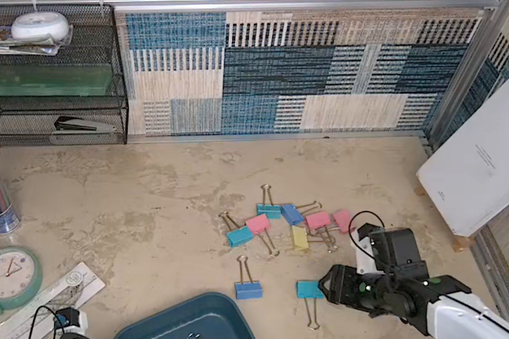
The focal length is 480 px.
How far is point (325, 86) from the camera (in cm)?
116.7
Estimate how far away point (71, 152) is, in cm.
120.5
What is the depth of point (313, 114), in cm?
122.9
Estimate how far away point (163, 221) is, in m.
1.071
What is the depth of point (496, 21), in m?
0.986
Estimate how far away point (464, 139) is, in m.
0.976
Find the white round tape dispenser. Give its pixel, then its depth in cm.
(34, 25), 91.2 cm
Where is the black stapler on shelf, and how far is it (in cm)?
(63, 122), 112.3 cm
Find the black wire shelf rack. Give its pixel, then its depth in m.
(38, 73), 1.085 m
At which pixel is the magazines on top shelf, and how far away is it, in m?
(27, 35), 0.884 m
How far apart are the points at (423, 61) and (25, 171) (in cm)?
98.3
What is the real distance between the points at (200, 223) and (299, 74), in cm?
42.5
